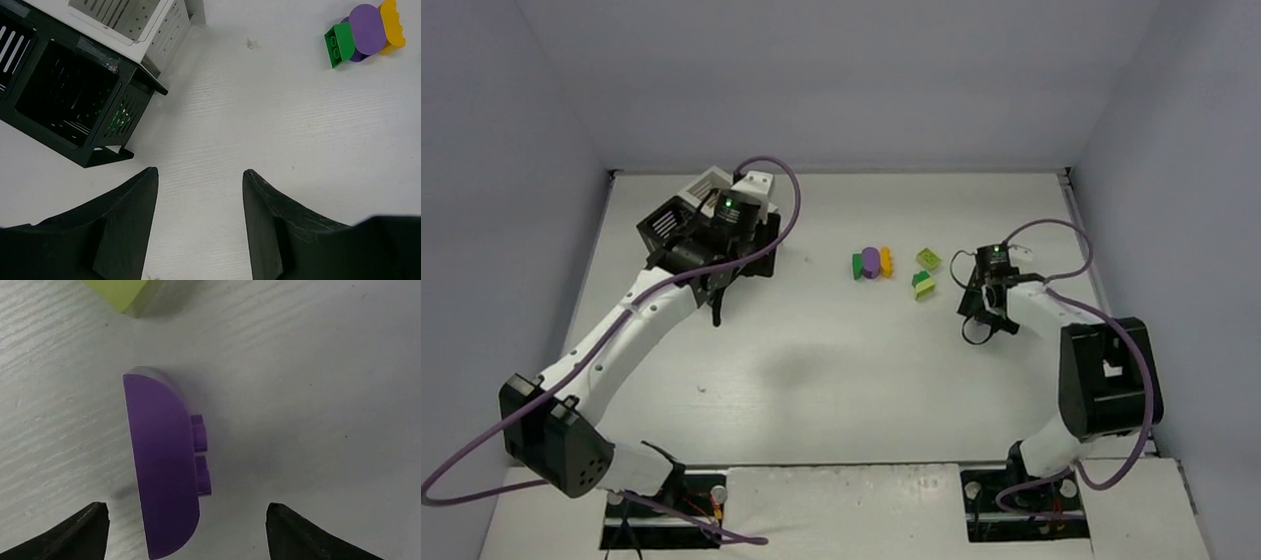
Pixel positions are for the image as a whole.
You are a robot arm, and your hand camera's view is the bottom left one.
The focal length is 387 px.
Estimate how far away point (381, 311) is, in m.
0.140
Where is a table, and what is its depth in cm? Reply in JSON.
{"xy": [365, 371], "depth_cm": 14.6}
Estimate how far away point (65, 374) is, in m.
0.145
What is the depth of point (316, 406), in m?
0.150
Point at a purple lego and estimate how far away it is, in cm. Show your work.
Pixel: (165, 469)
Edge pixels: (160, 380), (184, 544)
Size in the image = √((184 - 160)² + (544 - 380)²) = 166 px
Real size ≈ 5.6 cm
Distance from the camera = focal length × real size / size in the image = 387 × 5.6 / 166 = 13.1 cm
